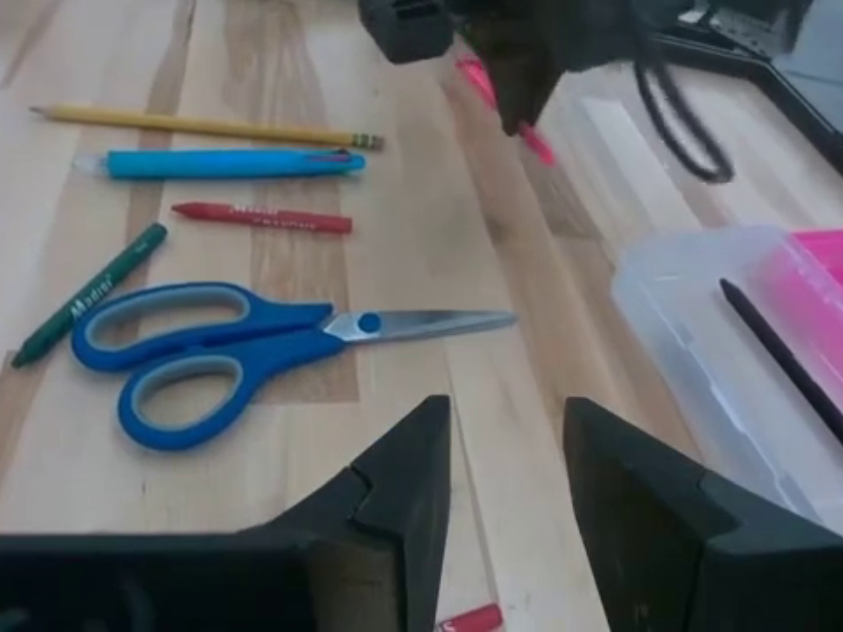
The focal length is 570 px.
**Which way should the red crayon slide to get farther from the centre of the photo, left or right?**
left

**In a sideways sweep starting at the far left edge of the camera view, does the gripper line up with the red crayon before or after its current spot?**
before

